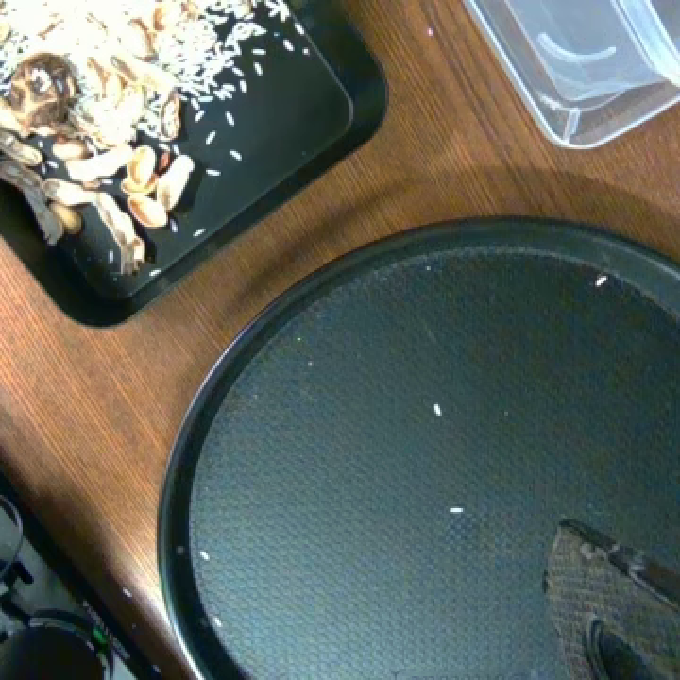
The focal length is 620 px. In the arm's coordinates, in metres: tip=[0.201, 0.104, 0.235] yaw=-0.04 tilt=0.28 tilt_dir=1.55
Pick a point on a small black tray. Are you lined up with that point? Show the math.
Small black tray: at (310, 112)
Going straight down, the gripper lands at: (259, 328)
Error right in the picture ≈ 0.025 m
Error up in the picture ≈ 0.113 m
Picture right, in the arm's axes = (cos(yaw), sin(yaw)) = (cos(-0.04), sin(-0.04)) = (0.999, -0.040)
Picture up, in the arm's axes = (-sin(yaw), cos(yaw)) = (0.040, 0.999)
Move = error right × picture right + error up × picture up = 0.025 × (0.999, -0.040) + 0.113 × (0.040, 0.999) = (0.029, 0.112) m
New position = tip + move = (0.201, 0.104) + (0.029, 0.112) = (0.230, 0.216) m
Distance to move = √(0.029² + 0.112²) = 0.116 m
Lined up (within 0.02 m)? 0.116 ≥ 0.02, so no
